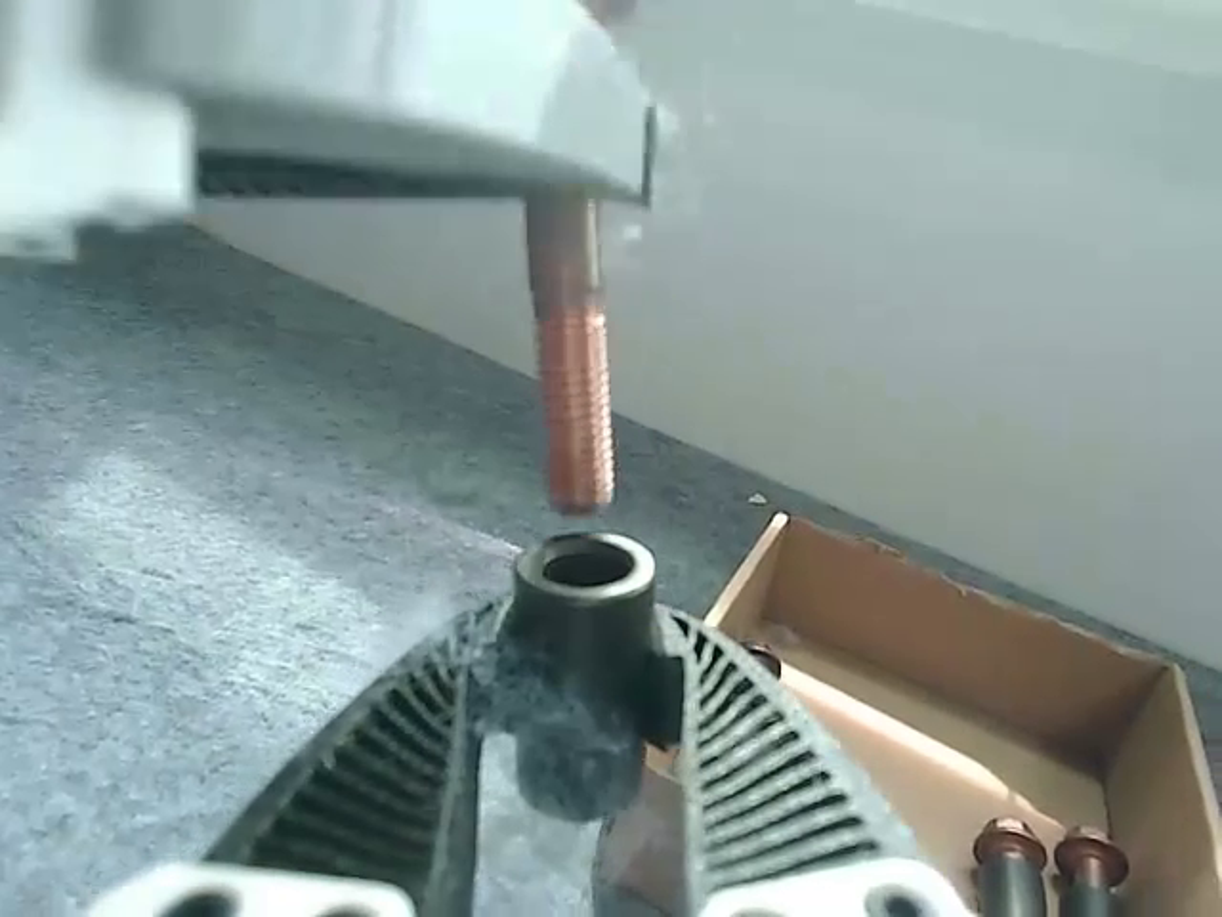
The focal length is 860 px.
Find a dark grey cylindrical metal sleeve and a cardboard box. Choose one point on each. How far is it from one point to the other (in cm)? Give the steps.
Dark grey cylindrical metal sleeve: pixel (1007, 879), depth ~ 24.9 cm
Cardboard box: pixel (982, 707), depth ~ 33.7 cm
Difference across the image ~ 3.7 cm
Depth difference = 33.7 - 24.9 = 8.8 cm
Distance = sqrt(difference across the image**2 + depth difference**2) = sqrt(3.7**2 + 8.8**2) = 9.5 cm
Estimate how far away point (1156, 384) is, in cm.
38.9
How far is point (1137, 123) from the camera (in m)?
0.36
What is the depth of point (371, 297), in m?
0.61
